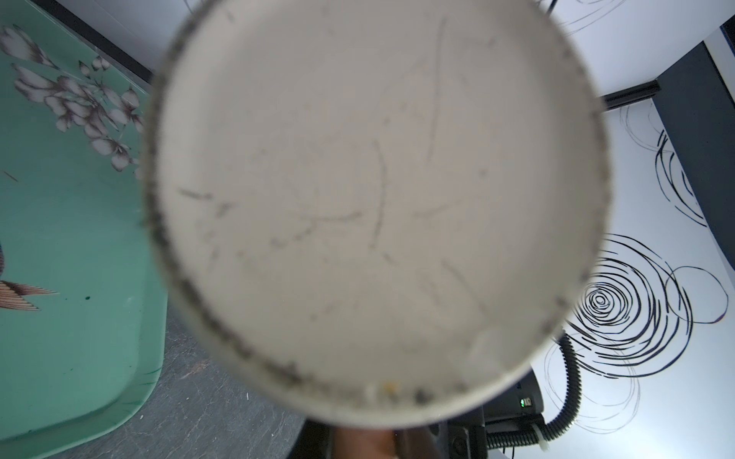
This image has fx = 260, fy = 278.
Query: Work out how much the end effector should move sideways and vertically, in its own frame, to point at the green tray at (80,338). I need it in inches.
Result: left by 8.7, down by 2.8
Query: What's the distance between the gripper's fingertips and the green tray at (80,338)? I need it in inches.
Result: 9.7
